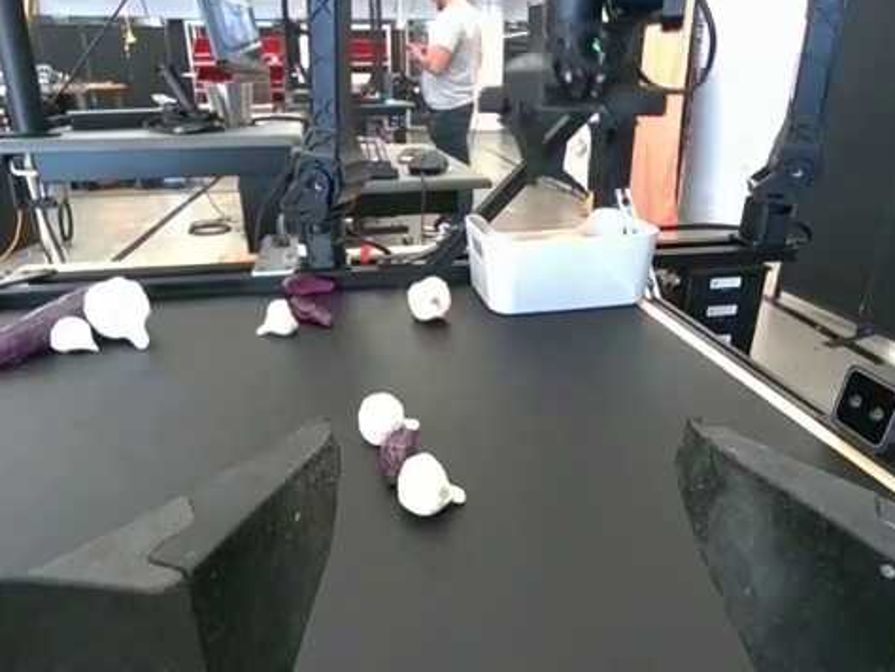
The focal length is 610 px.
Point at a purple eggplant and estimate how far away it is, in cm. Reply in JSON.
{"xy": [17, 342], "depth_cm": 54.4}
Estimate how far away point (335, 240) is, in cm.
72.5
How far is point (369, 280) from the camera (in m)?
0.737
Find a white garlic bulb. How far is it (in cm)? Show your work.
Location: (427, 491)
Opposite edges: (403, 464), (441, 509)
Size in the image = √((441 - 403)² + (509 - 464)²) = 59 px
True size ≈ 3.4 cm
Depth = focal length × true size / size in the image = 610 × 3.4 / 59 = 35.2 cm
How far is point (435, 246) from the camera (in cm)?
77.8
